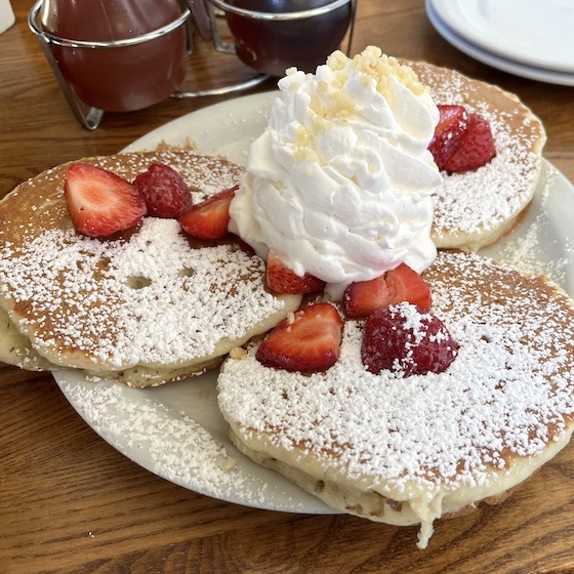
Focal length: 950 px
measured depth of the swirl of whipped cream seen at (342, 171): 0.447m.
measured depth of the white ceramic plate seen at (190, 404): 0.448m.
measured depth of the pancake seen at (427, 411): 0.415m.
measured depth of the point at (128, 251): 0.477m.
measured depth of the point at (415, 359): 0.425m.
measured depth of the point at (501, 416): 0.416m.
camera-to-point at (63, 349) distance: 0.436m.
